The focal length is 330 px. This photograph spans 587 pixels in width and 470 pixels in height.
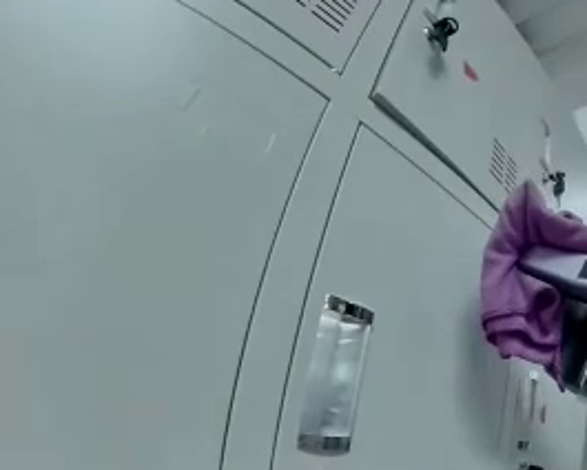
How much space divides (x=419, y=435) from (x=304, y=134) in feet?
0.850

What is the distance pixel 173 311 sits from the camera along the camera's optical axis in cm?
19.6

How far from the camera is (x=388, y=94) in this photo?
12.01 inches

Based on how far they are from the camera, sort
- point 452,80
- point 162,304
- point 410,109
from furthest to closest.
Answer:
point 452,80, point 410,109, point 162,304

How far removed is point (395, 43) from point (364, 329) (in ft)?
0.952

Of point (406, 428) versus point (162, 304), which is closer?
point (162, 304)

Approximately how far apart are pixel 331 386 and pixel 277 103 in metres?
0.205

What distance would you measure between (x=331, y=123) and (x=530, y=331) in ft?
0.762

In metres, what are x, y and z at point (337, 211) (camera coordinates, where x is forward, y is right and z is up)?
(0.259, 0.032, 0.018)

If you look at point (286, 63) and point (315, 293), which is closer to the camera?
point (315, 293)

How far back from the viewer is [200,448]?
0.177 m

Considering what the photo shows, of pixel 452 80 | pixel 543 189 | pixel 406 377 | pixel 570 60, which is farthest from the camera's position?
pixel 570 60

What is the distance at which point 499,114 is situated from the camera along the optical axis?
0.415m

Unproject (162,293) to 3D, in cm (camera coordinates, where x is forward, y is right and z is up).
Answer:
(19.6, -7.3, -2.9)

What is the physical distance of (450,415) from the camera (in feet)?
0.834

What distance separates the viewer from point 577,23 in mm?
1169

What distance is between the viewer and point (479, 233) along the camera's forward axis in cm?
33.3

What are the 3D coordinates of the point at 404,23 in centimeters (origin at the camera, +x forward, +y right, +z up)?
(35.0, 10.0, 24.0)

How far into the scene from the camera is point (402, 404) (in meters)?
0.237

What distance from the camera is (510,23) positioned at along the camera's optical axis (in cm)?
52.9

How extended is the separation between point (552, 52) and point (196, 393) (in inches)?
79.42

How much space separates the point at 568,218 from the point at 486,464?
0.272 metres

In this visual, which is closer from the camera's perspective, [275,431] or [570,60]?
[275,431]
